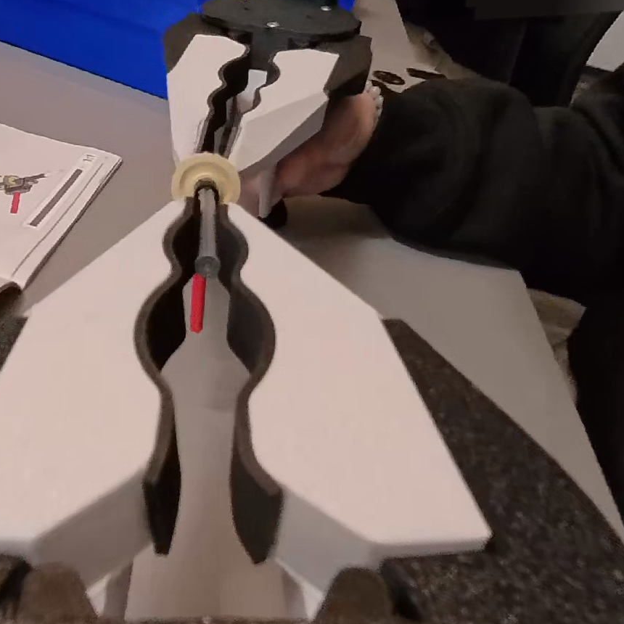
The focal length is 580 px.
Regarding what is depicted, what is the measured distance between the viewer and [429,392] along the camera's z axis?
0.291 ft

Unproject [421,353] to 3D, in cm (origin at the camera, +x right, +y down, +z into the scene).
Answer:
(1.5, 0.6, 9.5)

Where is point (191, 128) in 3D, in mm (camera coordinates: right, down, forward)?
(-43, -63, 191)

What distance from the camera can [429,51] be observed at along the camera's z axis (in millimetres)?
1111

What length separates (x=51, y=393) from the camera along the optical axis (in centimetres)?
7.8

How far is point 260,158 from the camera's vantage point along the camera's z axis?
193 mm

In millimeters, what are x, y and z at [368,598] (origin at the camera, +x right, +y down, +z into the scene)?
(5, 28, 63)

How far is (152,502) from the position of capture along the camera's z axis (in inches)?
2.75

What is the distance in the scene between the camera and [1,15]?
414 mm

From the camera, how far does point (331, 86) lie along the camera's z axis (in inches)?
8.80

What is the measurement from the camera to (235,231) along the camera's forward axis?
0.391 ft

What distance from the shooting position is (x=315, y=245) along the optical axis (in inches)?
14.04
